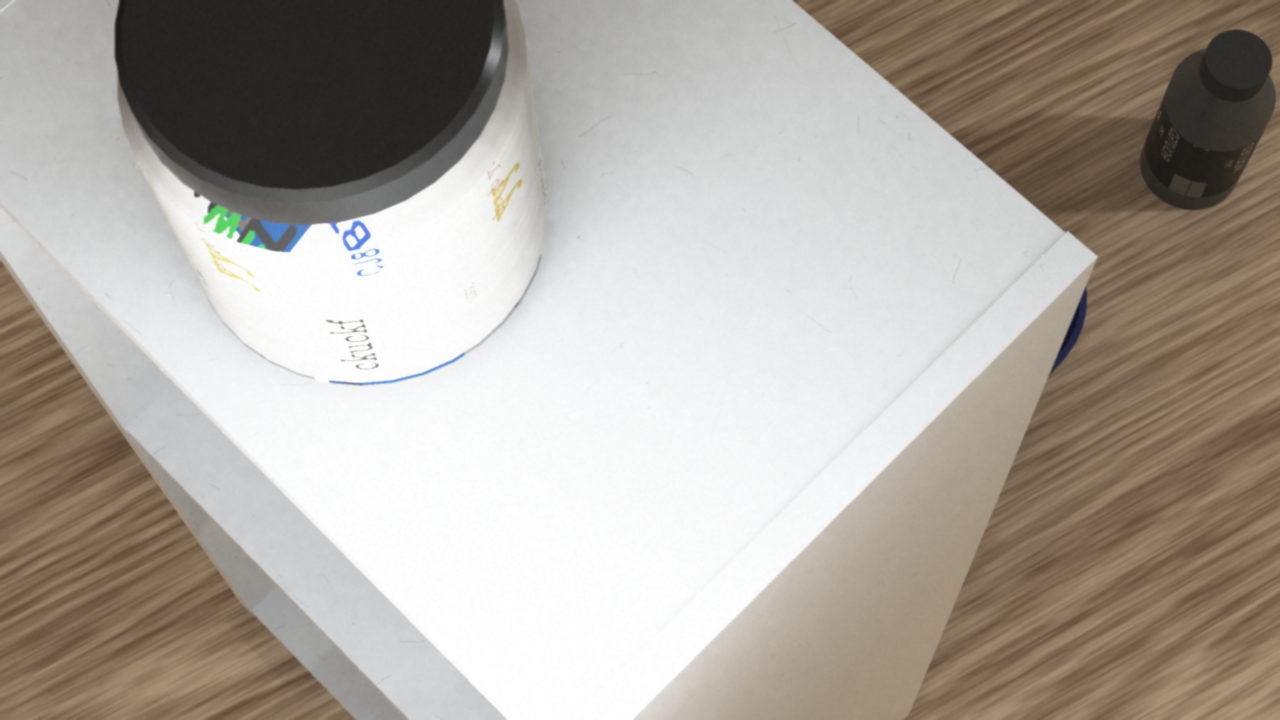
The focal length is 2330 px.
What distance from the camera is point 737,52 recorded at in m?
0.592

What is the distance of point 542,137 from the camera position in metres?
0.584

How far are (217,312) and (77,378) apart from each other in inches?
23.28

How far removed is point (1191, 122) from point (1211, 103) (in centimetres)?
1.5

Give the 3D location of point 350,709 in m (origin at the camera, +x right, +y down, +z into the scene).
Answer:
(-0.131, 0.158, 1.053)

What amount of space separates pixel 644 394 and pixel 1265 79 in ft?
1.895

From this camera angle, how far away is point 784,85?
0.588m

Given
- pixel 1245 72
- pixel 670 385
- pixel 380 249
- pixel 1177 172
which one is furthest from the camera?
pixel 1177 172

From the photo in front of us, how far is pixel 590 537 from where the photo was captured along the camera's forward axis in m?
0.547

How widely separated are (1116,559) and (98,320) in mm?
522

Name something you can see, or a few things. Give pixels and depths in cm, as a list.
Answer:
- bottle (1209, 121): 106.7 cm

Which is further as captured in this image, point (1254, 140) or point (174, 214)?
point (1254, 140)

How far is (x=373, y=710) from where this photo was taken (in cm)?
105.3

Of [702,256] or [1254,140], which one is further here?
[1254,140]

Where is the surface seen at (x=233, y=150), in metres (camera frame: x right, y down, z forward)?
(-0.082, -0.042, 0.468)

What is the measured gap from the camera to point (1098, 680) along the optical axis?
106.1cm

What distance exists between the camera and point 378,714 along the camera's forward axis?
41.43 inches

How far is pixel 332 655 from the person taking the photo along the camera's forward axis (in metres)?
1.062
